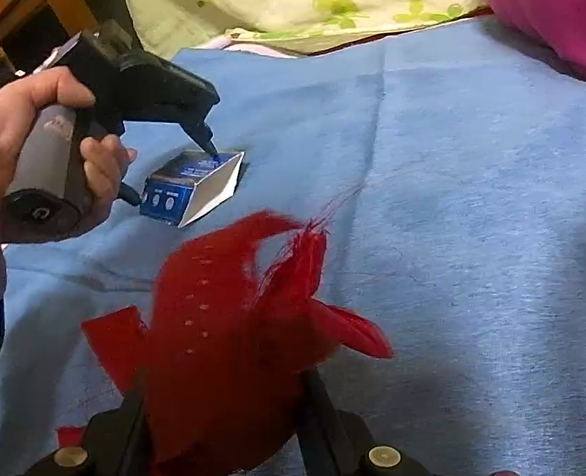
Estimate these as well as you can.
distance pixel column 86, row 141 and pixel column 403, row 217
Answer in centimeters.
roughly 18.0 centimeters

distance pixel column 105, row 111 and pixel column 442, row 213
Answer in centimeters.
roughly 21.9 centimeters

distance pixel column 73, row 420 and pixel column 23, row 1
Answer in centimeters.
roughly 109.0 centimeters

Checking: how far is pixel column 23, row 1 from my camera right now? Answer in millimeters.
It's about 808 millimeters away.

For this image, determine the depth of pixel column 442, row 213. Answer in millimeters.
Estimated at 221 millimeters.

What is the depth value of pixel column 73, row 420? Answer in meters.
About 0.207 meters from the camera.

